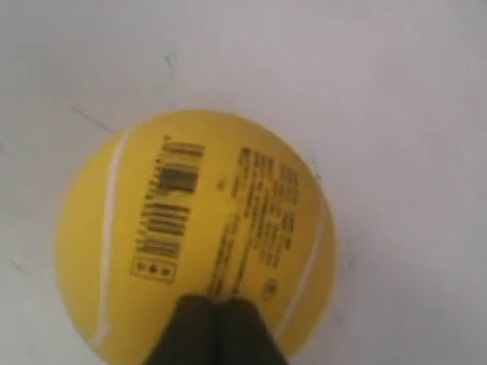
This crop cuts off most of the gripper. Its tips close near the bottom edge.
Q1. In the direction the gripper is pointing, how far off is the yellow tennis ball?
A) 2.7 cm
B) 1.5 cm
A1. B) 1.5 cm

Q2. I need to point straight at the yellow tennis ball. How much left/right, how much up/down?
A) left by 0.3 cm, up by 2.2 cm
B) left by 0.3 cm, down by 2.2 cm
A2. A) left by 0.3 cm, up by 2.2 cm

